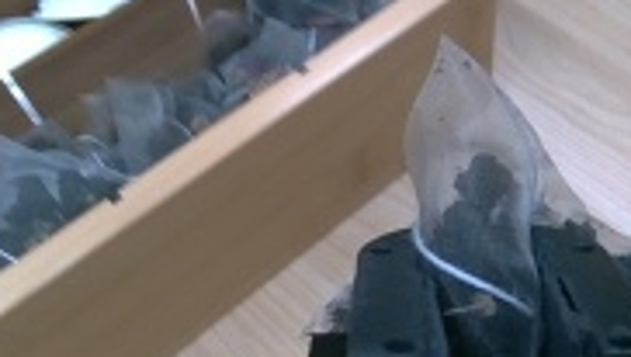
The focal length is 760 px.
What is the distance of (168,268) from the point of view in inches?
9.53

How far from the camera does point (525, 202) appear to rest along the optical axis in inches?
4.10

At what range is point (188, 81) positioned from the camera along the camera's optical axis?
0.286 meters

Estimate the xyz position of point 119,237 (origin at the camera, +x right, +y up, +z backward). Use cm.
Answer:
(-5.4, -1.7, -22.0)

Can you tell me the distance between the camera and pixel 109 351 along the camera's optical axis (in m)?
0.248

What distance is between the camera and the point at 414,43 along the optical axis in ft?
0.848

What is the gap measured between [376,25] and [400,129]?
0.155ft

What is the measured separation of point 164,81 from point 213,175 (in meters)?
0.078

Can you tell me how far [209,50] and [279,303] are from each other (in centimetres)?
10.0

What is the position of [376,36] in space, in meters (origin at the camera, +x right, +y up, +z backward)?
(0.021, 0.046, -0.249)

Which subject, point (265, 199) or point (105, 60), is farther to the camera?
point (105, 60)

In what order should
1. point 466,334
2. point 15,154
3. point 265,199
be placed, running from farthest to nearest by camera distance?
point 265,199
point 15,154
point 466,334

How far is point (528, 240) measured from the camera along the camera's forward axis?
0.322 ft

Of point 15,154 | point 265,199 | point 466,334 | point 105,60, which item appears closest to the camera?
point 466,334

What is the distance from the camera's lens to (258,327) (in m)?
0.276

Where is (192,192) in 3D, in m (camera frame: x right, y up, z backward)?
(-0.035, -0.004, -0.229)

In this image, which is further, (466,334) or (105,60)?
(105,60)

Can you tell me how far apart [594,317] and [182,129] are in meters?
0.202

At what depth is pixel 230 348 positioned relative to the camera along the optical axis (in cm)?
27.3

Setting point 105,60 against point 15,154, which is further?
point 105,60

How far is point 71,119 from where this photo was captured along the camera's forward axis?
278 millimetres
